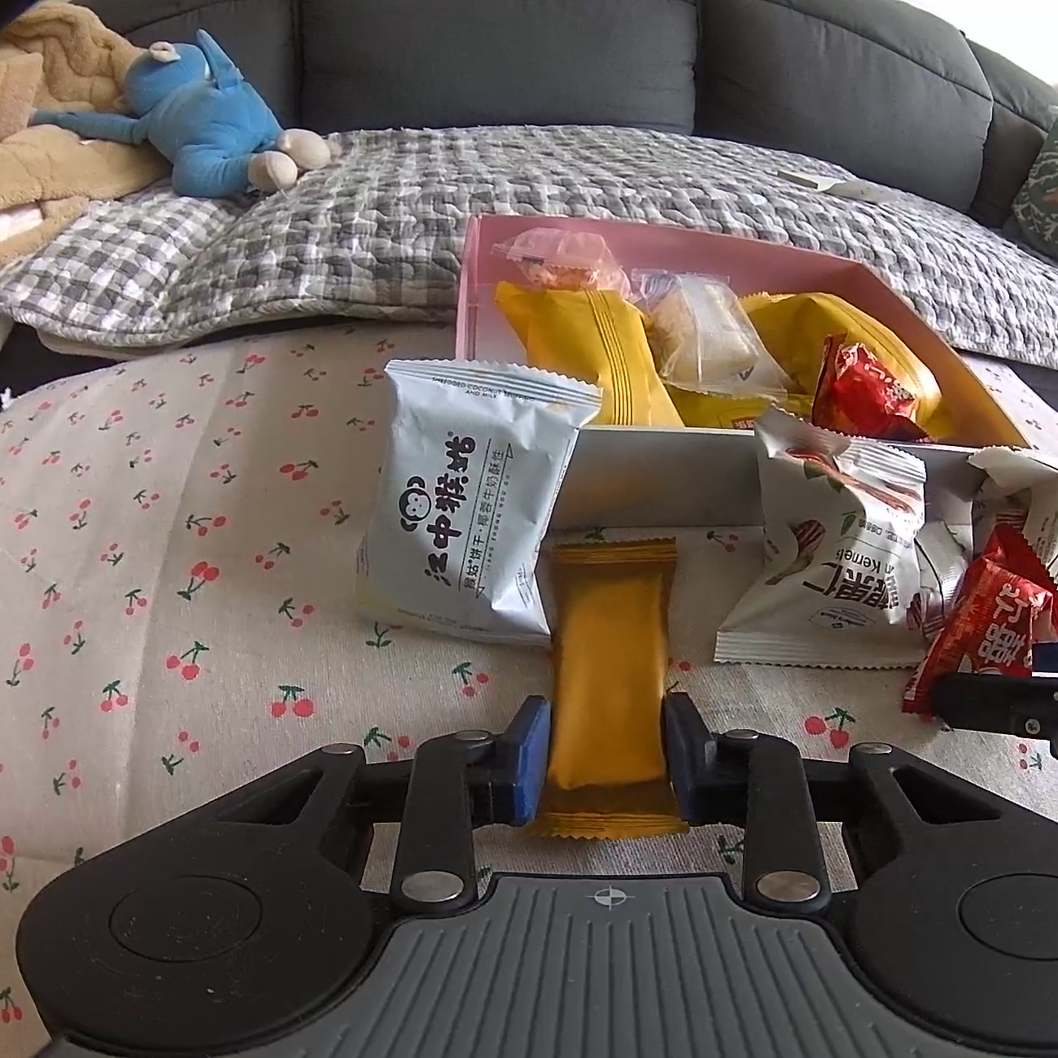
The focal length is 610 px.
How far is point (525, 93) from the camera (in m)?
0.603
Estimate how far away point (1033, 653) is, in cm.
15.8
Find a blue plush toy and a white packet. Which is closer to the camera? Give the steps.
Blue plush toy: pixel (225, 152), depth ~ 40.5 cm
White packet: pixel (482, 439), depth ~ 15.9 cm
Depths: 15.9 < 40.5
Answer: white packet
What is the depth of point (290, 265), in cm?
28.9
